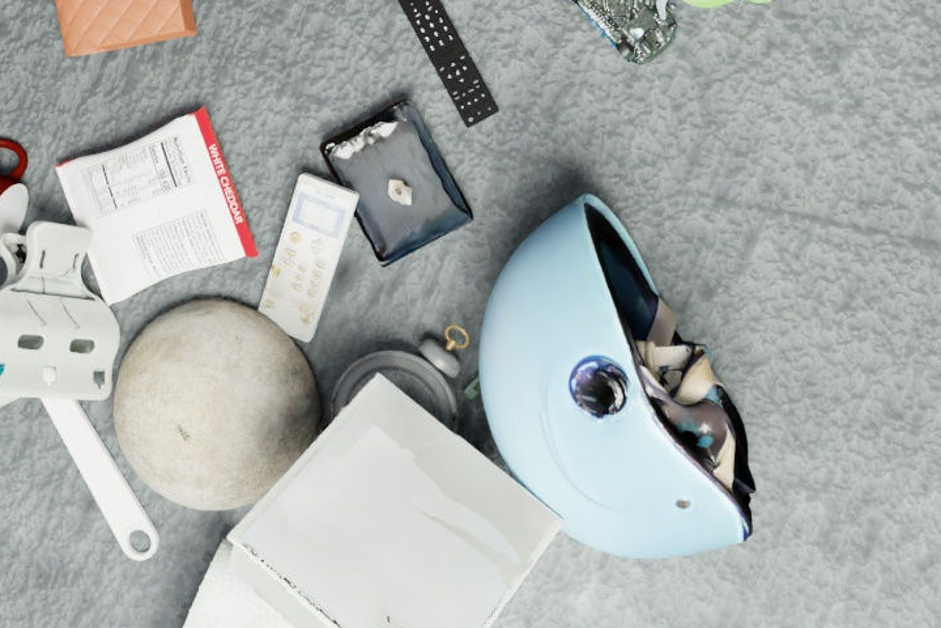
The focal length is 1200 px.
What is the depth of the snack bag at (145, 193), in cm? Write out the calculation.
Edges: (87, 259), (240, 201)
Physical span: about 13.7 cm
Span in pixels = sqrt((240 - 87)^2 + (259 - 201)^2) = 164 px
Depth = focal length * physical span / span in pixels = 1200 * 13.7 / 164 = 100.2 cm
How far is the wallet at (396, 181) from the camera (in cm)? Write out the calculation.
Edges: (363, 121), (429, 244)
Physical span: about 11.4 cm
Span in pixels = sqrt((429 - 363)^2 + (244 - 121)^2) = 140 px
Depth = focal length * physical span / span in pixels = 1200 * 11.4 / 140 = 97.7 cm
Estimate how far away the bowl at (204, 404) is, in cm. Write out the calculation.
Edges: (216, 298), (216, 511)
Physical span: about 17.4 cm
Span in pixels = 511 - 298 = 213 px
Depth = focal length * physical span / span in pixels = 1200 * 17.4 / 213 = 98.0 cm
